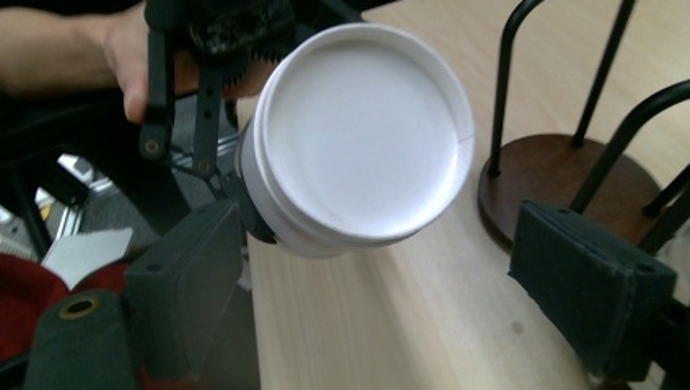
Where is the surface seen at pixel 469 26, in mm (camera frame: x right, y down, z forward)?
(137, -184, 385)

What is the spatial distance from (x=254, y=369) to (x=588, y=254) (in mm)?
213

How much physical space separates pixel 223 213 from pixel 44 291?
31.2 cm

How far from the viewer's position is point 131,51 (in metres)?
0.160

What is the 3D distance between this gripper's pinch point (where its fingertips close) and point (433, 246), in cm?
13.8

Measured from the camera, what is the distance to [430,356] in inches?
7.78

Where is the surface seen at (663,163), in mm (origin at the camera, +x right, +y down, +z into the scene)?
(218, -21, 240)

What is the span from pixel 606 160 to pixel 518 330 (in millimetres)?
105

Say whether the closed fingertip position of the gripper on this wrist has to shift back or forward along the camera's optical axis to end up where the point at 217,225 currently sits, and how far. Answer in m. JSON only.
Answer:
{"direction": "back", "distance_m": 0.031}

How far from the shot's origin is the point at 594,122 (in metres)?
0.272

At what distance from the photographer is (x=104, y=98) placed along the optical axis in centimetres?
33.4

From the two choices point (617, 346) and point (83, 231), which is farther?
point (83, 231)

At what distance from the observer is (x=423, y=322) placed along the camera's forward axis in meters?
0.209

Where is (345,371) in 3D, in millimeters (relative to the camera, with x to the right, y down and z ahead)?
(1, 101, 202)

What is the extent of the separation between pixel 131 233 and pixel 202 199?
0.248m

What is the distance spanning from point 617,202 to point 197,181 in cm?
124.3

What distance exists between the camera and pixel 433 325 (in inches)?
8.15

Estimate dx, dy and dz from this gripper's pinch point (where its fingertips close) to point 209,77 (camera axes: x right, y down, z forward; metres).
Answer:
(-0.069, -0.059, 0.044)

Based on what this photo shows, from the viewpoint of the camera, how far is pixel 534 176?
0.788 ft

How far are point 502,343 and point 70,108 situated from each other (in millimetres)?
406

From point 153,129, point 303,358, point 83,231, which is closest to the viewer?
point 153,129

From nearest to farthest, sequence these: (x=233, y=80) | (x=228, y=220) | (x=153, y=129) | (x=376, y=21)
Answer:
(x=228, y=220) < (x=153, y=129) < (x=233, y=80) < (x=376, y=21)

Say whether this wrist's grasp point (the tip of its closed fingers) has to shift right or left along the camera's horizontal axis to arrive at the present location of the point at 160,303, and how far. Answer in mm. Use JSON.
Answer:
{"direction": "left", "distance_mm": 41}

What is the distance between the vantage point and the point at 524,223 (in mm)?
90

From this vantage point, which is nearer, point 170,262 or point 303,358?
point 170,262

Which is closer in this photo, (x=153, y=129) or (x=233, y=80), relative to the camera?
(x=153, y=129)

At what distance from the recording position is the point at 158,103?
14.1 centimetres
